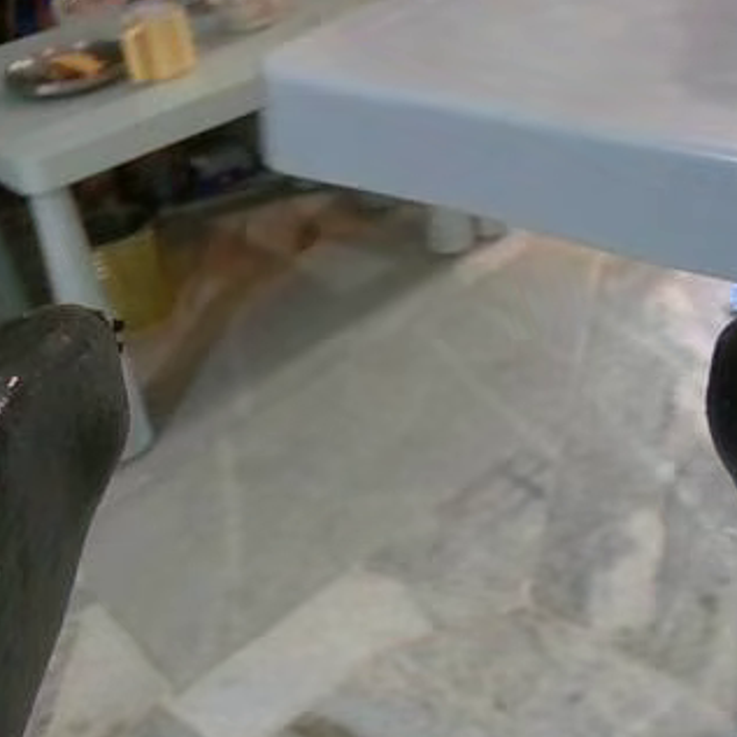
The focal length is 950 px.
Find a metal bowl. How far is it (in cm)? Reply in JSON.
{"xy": [61, 70], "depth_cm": 123.8}
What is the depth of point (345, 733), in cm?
96.2
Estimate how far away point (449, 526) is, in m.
1.164
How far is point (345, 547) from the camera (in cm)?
115.7
